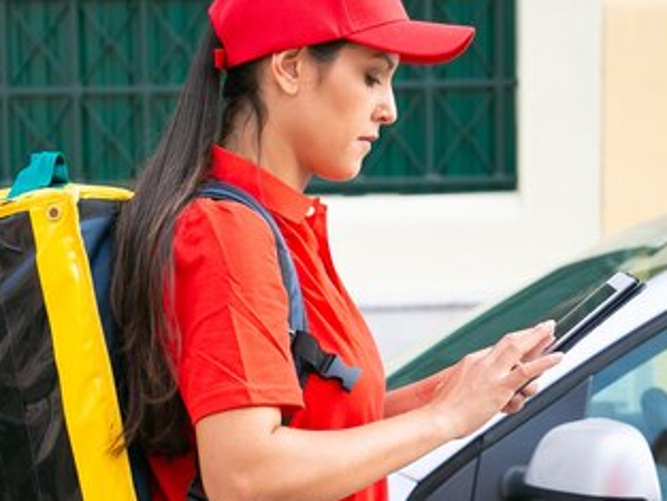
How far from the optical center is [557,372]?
326cm

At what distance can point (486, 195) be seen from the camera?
767cm

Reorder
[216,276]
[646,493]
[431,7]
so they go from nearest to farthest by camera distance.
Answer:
[216,276] < [646,493] < [431,7]

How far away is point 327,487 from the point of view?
7.62 ft

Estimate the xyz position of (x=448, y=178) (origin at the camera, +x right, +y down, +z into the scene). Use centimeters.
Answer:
(45, -28, 767)

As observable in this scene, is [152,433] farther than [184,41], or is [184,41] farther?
[184,41]

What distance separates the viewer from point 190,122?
249 cm

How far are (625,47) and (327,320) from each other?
17.3 ft

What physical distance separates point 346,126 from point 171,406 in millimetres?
420

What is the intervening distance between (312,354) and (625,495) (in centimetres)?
83

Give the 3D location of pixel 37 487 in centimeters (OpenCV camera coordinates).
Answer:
(-37, 29, 241)

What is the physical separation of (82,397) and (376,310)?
5.09m

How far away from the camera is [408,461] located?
2386 mm

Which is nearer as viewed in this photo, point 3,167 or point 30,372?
point 30,372

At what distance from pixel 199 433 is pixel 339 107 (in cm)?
46

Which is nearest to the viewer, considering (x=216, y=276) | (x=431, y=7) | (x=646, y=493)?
(x=216, y=276)

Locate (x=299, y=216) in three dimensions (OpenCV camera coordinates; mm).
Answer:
(-44, -44, 2521)

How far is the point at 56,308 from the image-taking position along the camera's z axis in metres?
2.40

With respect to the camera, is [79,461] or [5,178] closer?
[79,461]

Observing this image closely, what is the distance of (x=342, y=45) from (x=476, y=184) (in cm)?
526

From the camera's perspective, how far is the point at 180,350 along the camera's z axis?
7.70ft

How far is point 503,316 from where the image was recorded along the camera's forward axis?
3.94 m

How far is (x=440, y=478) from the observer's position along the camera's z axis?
3248 mm
